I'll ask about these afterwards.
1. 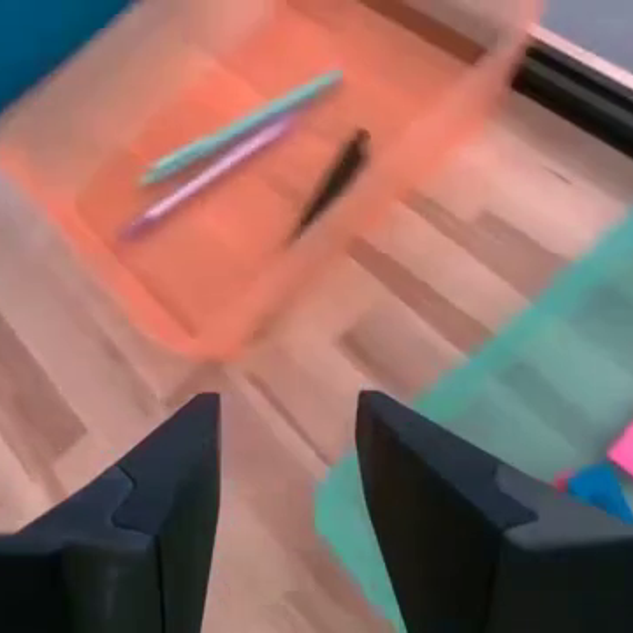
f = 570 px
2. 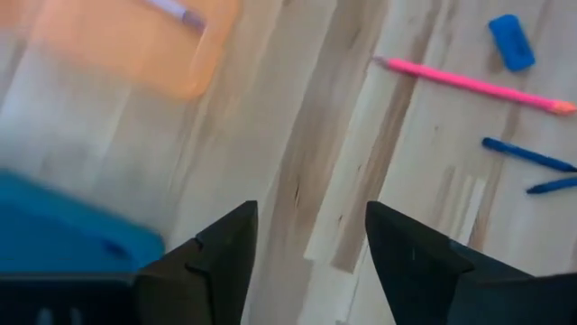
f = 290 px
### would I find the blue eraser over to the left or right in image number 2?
Right.

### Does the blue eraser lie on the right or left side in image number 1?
Right.

